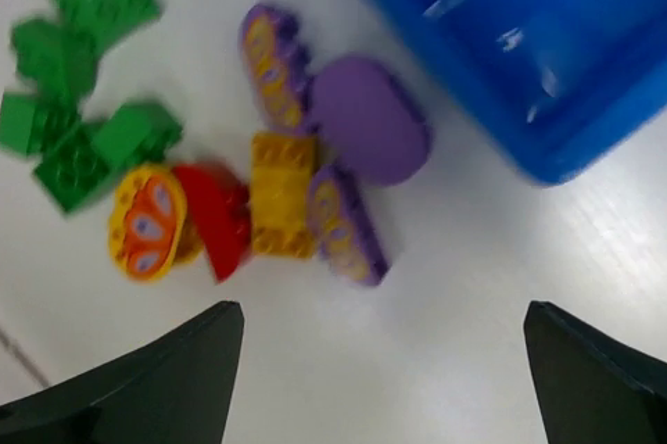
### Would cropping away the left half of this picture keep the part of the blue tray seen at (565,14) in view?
yes

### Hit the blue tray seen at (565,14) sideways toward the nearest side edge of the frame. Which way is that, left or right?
right

